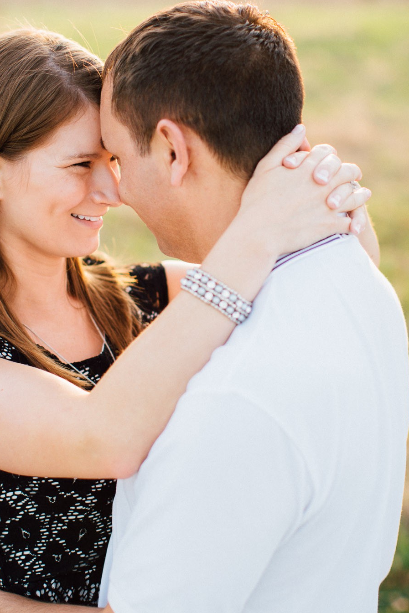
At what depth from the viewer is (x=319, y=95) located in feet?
39.7

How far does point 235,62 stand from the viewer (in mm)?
1466

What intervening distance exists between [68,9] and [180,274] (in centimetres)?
1236

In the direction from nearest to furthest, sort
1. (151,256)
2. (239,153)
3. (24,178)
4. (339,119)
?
(239,153) < (24,178) < (151,256) < (339,119)

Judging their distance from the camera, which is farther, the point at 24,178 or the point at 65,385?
the point at 24,178

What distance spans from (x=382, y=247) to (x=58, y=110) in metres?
7.15

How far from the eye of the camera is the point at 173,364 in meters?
1.42

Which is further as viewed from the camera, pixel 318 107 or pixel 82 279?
pixel 318 107

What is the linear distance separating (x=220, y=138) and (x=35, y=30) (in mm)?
1007

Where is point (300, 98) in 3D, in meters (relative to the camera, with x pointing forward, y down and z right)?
(1.59, -0.50, 0.23)

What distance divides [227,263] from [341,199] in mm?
329

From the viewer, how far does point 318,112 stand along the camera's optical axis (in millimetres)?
11699

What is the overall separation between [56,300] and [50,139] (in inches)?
24.0

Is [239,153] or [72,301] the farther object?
[72,301]

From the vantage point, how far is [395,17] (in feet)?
46.0

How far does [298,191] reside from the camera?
150 cm

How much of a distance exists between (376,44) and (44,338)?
43.5 feet

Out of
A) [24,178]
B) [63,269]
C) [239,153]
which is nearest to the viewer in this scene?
[239,153]

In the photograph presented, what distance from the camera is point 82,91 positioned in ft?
6.59

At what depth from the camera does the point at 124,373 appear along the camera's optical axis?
1457mm

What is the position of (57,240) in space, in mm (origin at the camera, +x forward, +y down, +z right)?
(2089, -209, -468)

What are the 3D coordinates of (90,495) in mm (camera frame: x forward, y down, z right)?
(1950, 543, -330)

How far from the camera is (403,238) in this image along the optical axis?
8.80 metres
